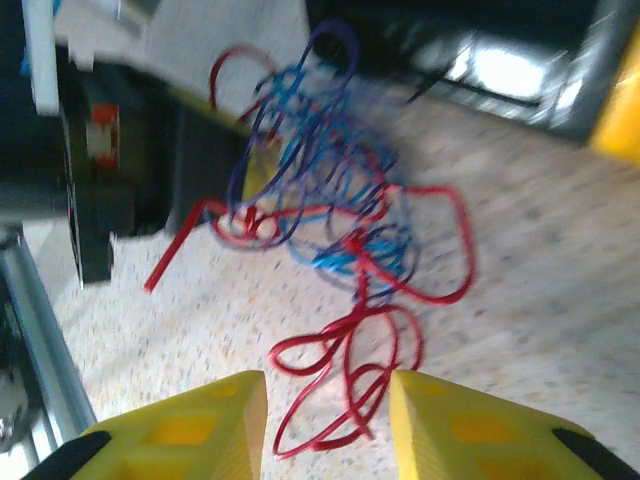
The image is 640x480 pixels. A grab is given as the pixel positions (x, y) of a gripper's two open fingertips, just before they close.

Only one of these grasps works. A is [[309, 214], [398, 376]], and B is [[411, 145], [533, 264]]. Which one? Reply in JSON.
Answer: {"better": "A", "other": "misses"}

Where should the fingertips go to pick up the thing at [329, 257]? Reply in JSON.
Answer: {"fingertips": [[288, 252], [413, 347]]}

